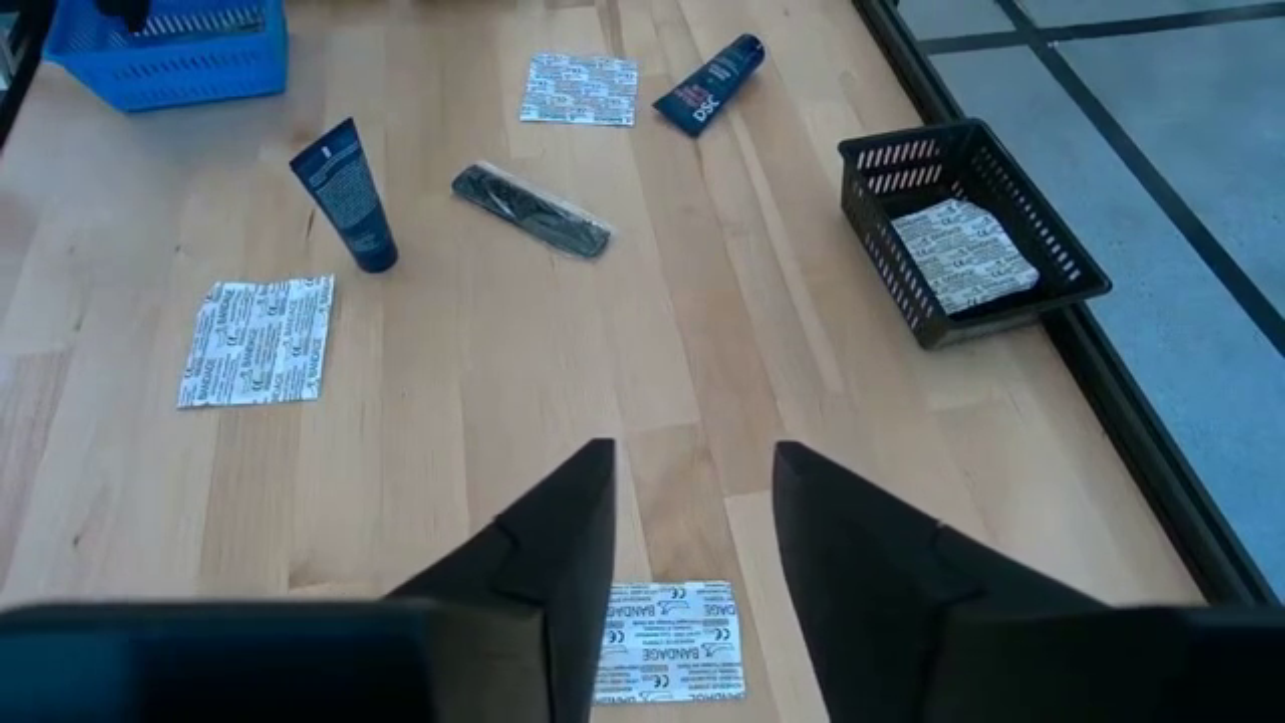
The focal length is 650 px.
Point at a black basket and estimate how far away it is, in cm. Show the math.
Location: (920, 167)
Edge pixels: (878, 271), (1033, 183)
Size in the image = sqrt((1033 - 878)^2 + (271 - 183)^2) = 178 px
True size ≈ 11.7 cm
Distance from the camera = focal length * true size / size in the image = 650 * 11.7 / 178 = 42.7 cm
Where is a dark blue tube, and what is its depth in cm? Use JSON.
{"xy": [332, 169], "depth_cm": 37.0}
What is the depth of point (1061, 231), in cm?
40.9
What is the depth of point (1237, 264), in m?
1.532
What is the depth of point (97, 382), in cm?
39.3
